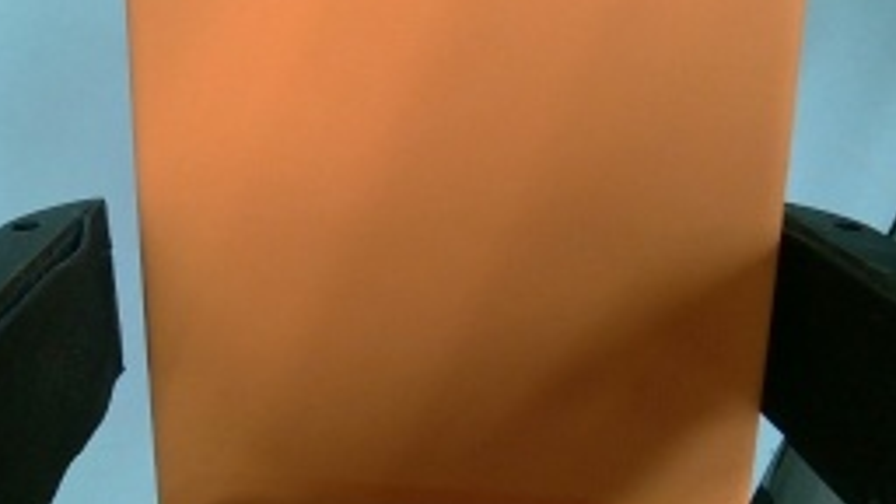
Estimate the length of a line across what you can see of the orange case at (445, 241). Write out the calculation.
Physical size ≈ 6.7 cm
Edges: (145, 241), (775, 241)
Size in the image = 775 − 145 = 630 px
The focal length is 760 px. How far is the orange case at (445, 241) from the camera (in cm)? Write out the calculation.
Distance from the camera = focal length × physical size ÷ size in the image = 760 × 6.7 ÷ 630 = 8.1 cm
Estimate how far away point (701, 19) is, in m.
0.073
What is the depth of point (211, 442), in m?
0.086
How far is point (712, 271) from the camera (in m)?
0.079
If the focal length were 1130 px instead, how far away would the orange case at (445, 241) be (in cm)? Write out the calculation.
Distance from the camera = focal length × physical size ÷ size in the image = 1130 × 6.7 ÷ 630 = 12.0 cm
